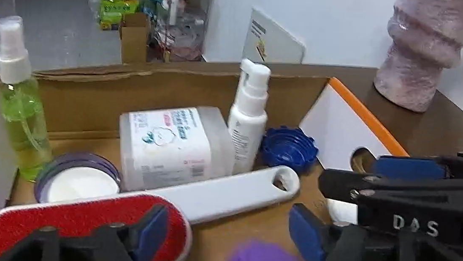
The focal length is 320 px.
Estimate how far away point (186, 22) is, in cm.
187.3
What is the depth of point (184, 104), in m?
0.278
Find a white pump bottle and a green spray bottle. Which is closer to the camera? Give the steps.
White pump bottle: at (246, 116), depth ≈ 23.8 cm
Green spray bottle: at (19, 89), depth ≈ 17.4 cm
Depths: 17.4 < 23.8
Closer to the camera: green spray bottle
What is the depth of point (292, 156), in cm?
27.9
